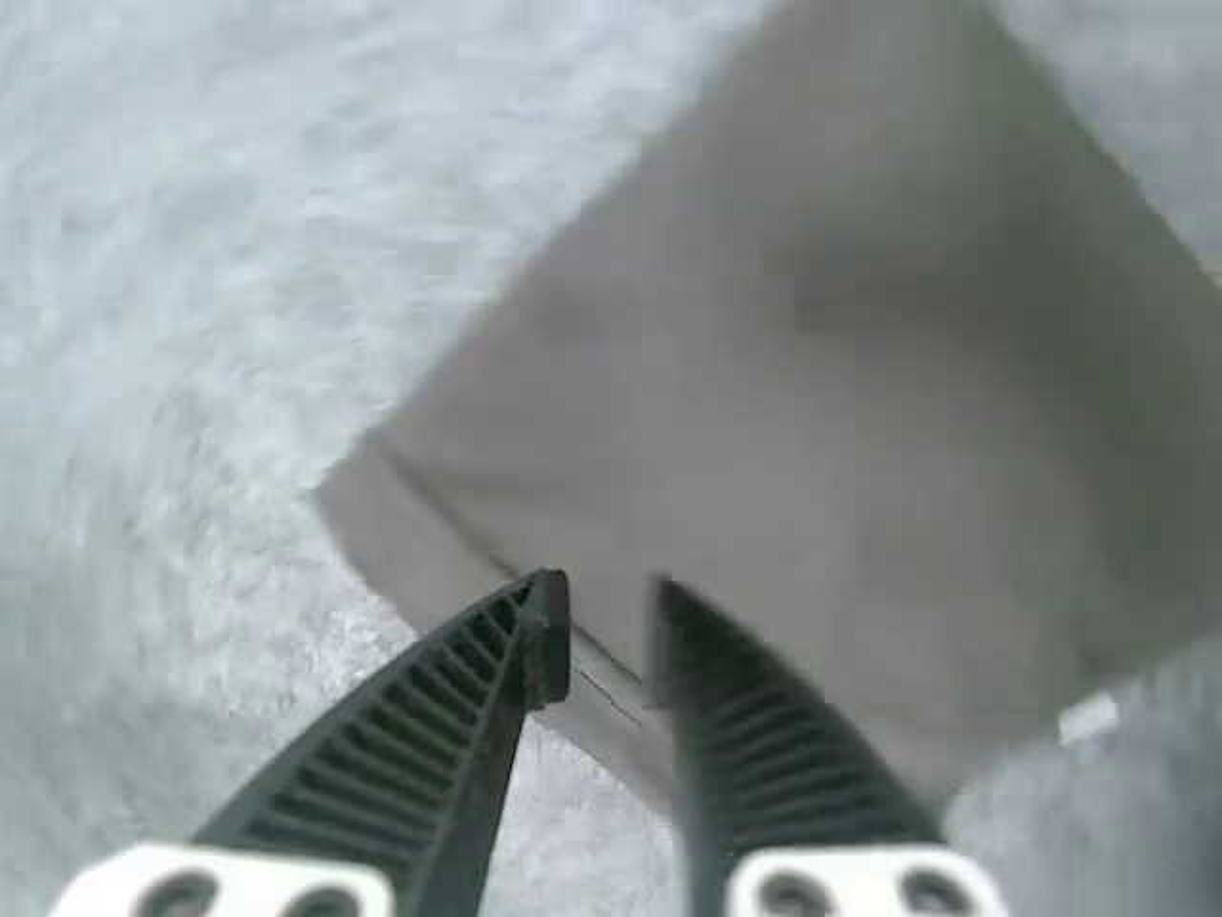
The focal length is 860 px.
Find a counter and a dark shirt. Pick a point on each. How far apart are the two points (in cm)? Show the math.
Counter: pixel (193, 287), depth ≈ 21.3 cm
Dark shirt: pixel (860, 383), depth ≈ 20.3 cm
Difference in the image plane ≈ 16.4 cm
Depth difference = 21.3 - 20.3 = 1.0 cm
Straight-line distance = √(difference in the image plane² + depth difference²) = √(16.4² + 1.0²) = 16.4 cm
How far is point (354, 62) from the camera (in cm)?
20.1
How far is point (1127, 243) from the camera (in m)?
0.194
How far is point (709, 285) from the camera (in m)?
0.202
